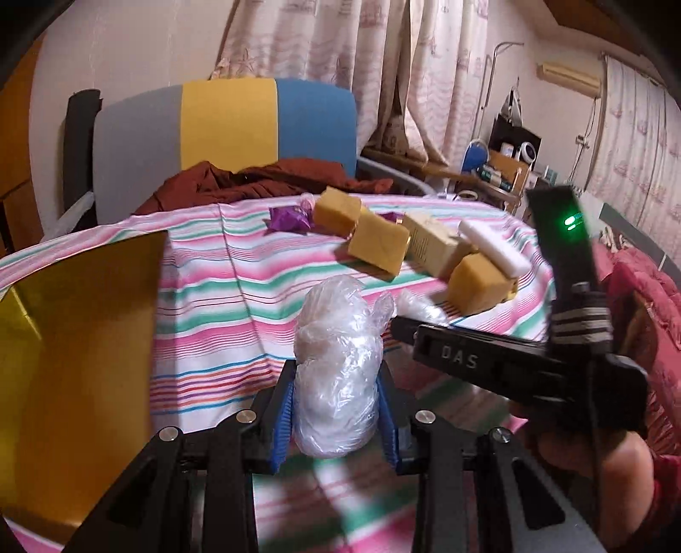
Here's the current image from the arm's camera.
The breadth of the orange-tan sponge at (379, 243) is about 6.2 centimeters.
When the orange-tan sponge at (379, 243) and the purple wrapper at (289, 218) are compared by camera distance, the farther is the purple wrapper.
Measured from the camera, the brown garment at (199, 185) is 51.1 centimeters away.
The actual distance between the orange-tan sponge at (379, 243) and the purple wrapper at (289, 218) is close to 13.2 centimeters.
